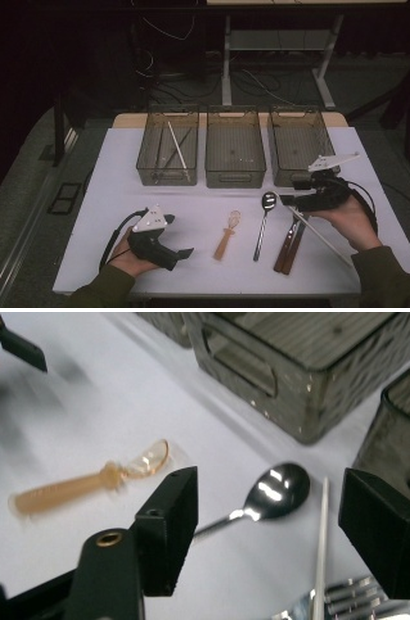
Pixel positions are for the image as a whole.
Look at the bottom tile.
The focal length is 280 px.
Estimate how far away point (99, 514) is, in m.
0.21
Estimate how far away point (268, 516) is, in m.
0.19
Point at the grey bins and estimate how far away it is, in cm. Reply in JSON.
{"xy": [329, 370], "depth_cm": 15.7}
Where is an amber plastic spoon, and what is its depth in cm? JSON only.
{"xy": [80, 485], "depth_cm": 21.8}
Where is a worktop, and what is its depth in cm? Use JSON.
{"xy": [100, 416], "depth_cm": 26.8}
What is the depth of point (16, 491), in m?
0.24
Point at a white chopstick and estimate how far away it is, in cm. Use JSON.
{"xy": [319, 543], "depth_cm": 18.1}
